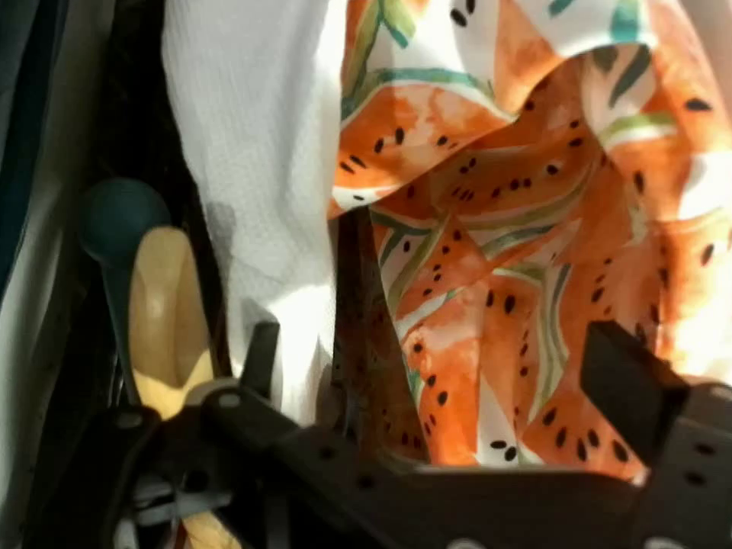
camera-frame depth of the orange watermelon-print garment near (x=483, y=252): 26.5 cm
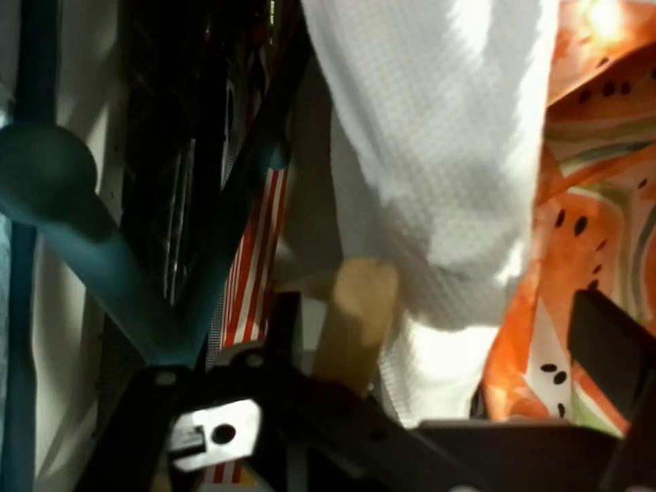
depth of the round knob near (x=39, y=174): 13.3 cm
